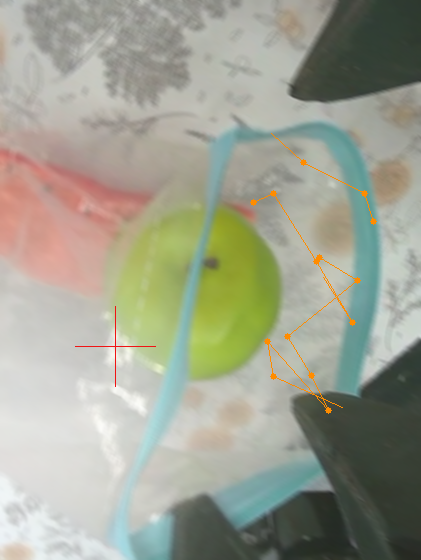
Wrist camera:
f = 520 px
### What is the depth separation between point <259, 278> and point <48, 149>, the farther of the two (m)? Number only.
0.085

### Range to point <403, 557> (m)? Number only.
0.074

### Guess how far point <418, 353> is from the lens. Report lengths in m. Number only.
0.394

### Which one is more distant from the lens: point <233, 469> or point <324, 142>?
point <324, 142>

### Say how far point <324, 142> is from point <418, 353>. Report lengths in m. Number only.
0.190

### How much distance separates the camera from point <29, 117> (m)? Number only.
0.291

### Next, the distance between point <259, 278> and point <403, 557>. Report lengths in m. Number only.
0.148

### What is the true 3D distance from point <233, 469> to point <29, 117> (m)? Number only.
0.224

